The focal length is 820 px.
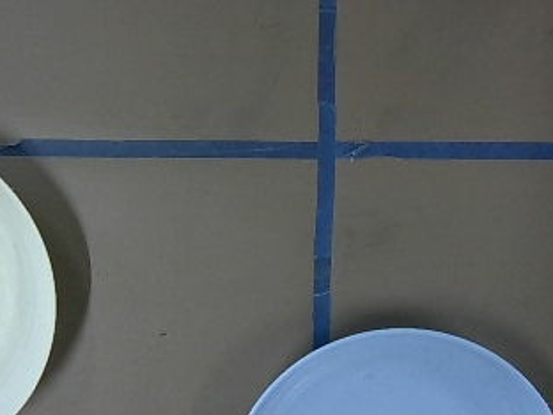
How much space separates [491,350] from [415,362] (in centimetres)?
4.8

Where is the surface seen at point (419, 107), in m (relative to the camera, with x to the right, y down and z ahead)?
(0.081, -0.057, 0.474)

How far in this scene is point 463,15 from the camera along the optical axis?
0.468 m

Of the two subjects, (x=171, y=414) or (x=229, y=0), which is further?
(x=171, y=414)

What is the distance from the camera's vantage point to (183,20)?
46.5 cm

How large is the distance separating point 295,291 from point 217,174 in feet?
0.272

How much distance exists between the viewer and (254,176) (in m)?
0.477

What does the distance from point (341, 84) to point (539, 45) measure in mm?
114

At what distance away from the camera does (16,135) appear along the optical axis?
0.471 m

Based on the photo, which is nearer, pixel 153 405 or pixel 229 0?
pixel 229 0

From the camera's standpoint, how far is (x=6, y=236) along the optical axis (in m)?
0.468

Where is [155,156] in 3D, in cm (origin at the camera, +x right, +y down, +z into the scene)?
(-7.0, -2.9, 47.5)

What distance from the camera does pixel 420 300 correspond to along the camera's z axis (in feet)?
1.605

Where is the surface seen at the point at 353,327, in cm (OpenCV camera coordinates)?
(4.6, 7.1, 49.1)

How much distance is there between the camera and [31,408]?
1.615 ft

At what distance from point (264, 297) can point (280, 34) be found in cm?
15.2

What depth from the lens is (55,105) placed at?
47.0cm

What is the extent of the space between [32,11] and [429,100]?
23.0 cm

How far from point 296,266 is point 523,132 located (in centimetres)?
15.1

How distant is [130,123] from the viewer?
47.2 cm
